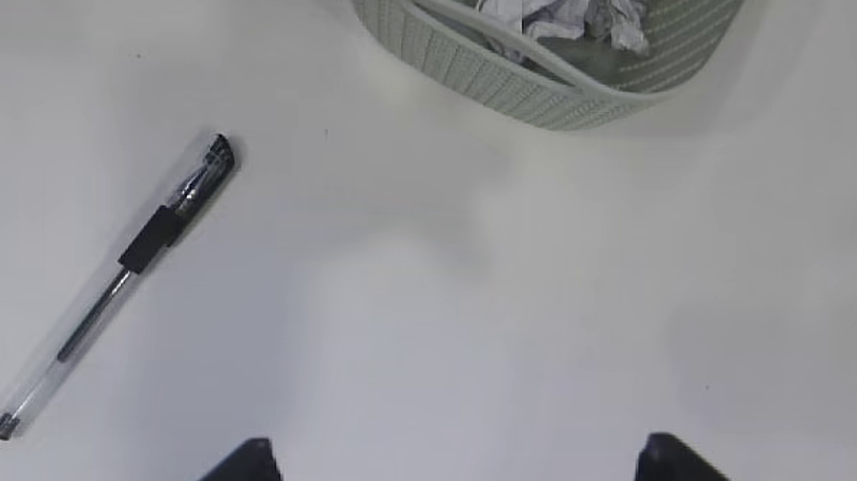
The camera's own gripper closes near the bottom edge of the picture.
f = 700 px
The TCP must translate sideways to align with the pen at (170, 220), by 4.5 in to the left.
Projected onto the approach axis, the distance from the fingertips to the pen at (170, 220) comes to 7.3 in.
